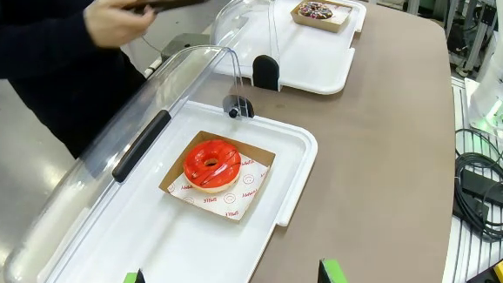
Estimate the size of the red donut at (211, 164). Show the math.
Physical size: about 9.0 cm
Edges: (187, 179), (238, 153)
Apparent size = sqrt((238 - 187)^2 + (179 - 153)^2) = 57 px
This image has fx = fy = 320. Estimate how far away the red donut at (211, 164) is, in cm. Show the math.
Depth = focal length * physical size / apparent size = 320 * 9.0 / 57 = 50.5 cm
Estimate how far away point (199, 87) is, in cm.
39.5
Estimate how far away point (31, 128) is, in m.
2.170
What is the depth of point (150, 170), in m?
0.537
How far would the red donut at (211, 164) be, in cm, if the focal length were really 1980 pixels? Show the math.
Depth = focal length * physical size / apparent size = 1980 * 9.0 / 57 = 312.6 cm
